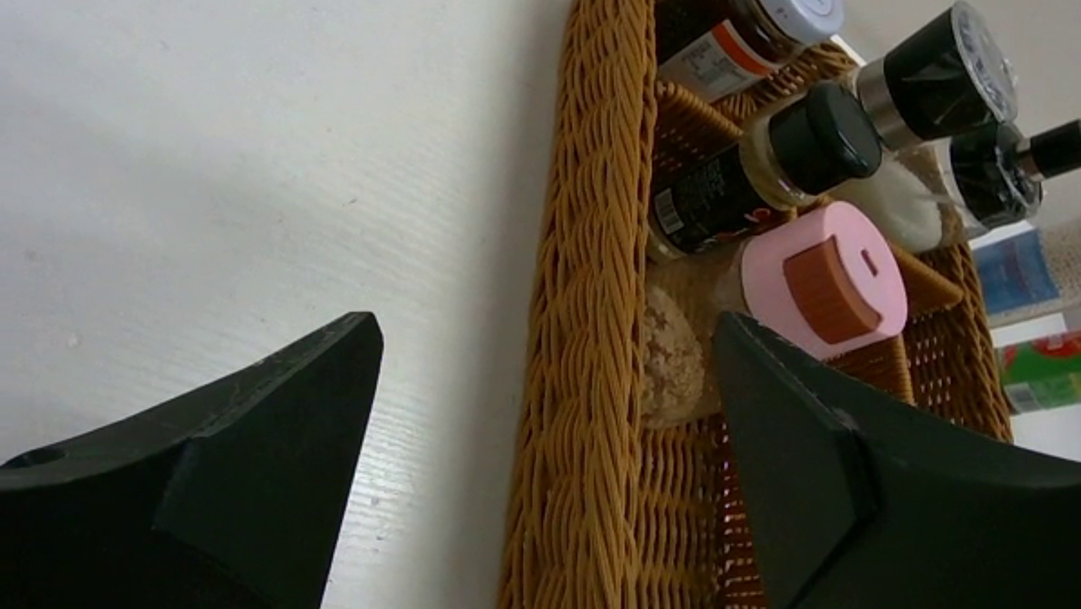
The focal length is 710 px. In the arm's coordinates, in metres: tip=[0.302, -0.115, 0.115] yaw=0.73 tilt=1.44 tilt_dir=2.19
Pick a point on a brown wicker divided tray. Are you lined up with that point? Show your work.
Brown wicker divided tray: pixel (629, 573)
Going straight down, the gripper lands at: (335, 429)
Gap right in the image ≈ 0.065 m
Gap up in the image ≈ -0.041 m
Image right, in the arm's axes = (cos(yaw), sin(yaw)) = (cos(0.73), sin(0.73)) = (0.745, 0.667)
Image up, in the arm's axes = (-sin(yaw), cos(yaw)) = (-0.667, 0.745)
Move = gap right × image right + gap up × image up = 0.065 × (0.745, 0.667) + (-0.041) × (-0.667, 0.745) = (0.076, 0.013) m
Goal = tip + move = (0.302, -0.115) + (0.076, 0.013) = (0.378, -0.102) m
Length of the move = √(0.076² + 0.013²) = 0.077 m
Lined up (within 0.02 m)? 0.077 ≥ 0.02, so no
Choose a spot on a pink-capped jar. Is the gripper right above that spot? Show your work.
Pink-capped jar: pixel (819, 280)
Going straight down, the gripper lands at: (335, 429)
Gap right in the image ≈ 0.098 m
Gap up in the image ≈ 0.039 m
Image right, in the arm's axes = (cos(yaw), sin(yaw)) = (cos(0.73), sin(0.73)) = (0.745, 0.667)
Image up, in the arm's axes = (-sin(yaw), cos(yaw)) = (-0.667, 0.745)
Move = gap right × image right + gap up × image up = 0.098 × (0.745, 0.667) + 0.039 × (-0.667, 0.745) = (0.047, 0.094) m
Goal = tip + move = (0.302, -0.115) + (0.047, 0.094) = (0.349, -0.021) m
Length of the move = √(0.047² + 0.094²) = 0.105 m
Lined up (within 0.02 m)? 0.105 ≥ 0.02, so no
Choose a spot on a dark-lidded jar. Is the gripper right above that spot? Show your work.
Dark-lidded jar: pixel (806, 144)
Going straight down, the gripper lands at: (335, 429)
Gap right in the image ≈ 0.118 m
Gap up in the image ≈ 0.105 m
Image right, in the arm's axes = (cos(yaw), sin(yaw)) = (cos(0.73), sin(0.73)) = (0.745, 0.667)
Image up, in the arm's axes = (-sin(yaw), cos(yaw)) = (-0.667, 0.745)
Move = gap right × image right + gap up × image up = 0.118 × (0.745, 0.667) + 0.105 × (-0.667, 0.745) = (0.018, 0.157) m
Goal = tip + move = (0.302, -0.115) + (0.018, 0.157) = (0.320, 0.042) m
Length of the move = √(0.018² + 0.157²) = 0.158 m
Lined up (within 0.02 m)? 0.158 ≥ 0.02, so no
